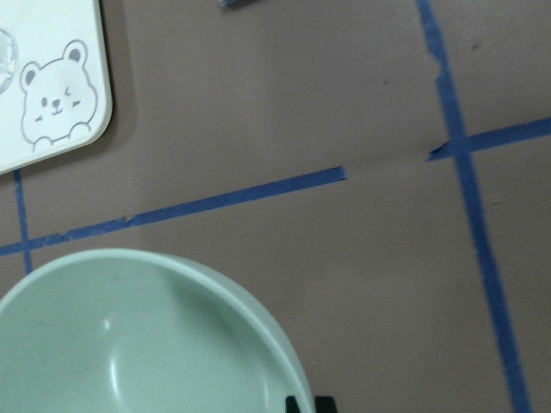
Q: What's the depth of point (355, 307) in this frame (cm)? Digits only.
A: 26.5
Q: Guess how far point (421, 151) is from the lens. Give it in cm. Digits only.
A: 25.0
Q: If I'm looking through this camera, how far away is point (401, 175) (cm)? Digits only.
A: 25.5
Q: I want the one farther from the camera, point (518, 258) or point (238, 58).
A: point (238, 58)
